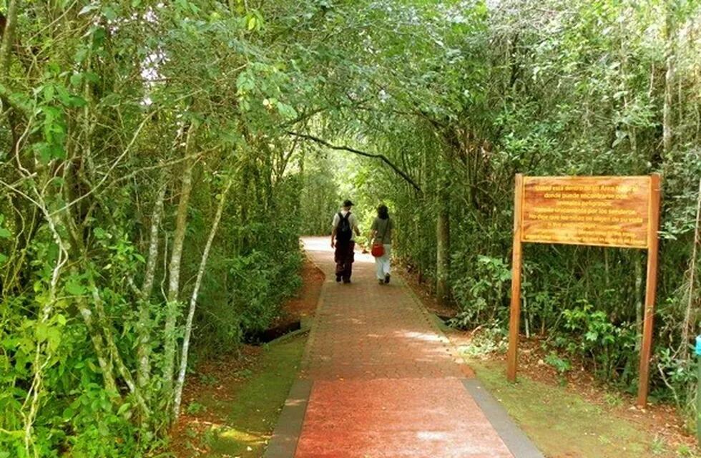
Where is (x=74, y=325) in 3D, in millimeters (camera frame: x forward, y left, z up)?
(3797, 1831, -642)

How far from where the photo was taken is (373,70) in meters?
5.23

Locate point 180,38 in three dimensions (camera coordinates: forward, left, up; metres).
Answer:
(3.78, 1.12, 1.26)

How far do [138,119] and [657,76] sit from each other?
503cm

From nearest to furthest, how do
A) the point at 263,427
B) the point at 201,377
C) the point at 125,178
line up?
the point at 125,178
the point at 263,427
the point at 201,377

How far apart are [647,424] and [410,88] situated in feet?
12.7

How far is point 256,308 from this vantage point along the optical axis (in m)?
7.80

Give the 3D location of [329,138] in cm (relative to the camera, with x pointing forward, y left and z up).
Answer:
(1158, 43, 183)

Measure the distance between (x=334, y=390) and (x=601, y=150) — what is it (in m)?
3.89

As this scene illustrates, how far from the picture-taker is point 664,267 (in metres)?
6.03

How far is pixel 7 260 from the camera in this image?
365 cm

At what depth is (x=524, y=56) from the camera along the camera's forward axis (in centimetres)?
756

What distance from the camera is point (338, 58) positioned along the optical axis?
4.96 m

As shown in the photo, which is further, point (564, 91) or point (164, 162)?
point (564, 91)

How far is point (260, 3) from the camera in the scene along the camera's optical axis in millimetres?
4625

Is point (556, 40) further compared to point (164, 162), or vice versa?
point (556, 40)

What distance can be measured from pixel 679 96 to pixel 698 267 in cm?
163

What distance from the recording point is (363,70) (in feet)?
16.5

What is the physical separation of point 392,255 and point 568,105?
11.3 meters

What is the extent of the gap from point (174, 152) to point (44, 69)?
4.32 ft

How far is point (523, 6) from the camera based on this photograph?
23.8 feet

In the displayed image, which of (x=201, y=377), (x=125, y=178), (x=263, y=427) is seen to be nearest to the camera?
(x=125, y=178)

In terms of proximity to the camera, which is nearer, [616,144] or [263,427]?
[263,427]
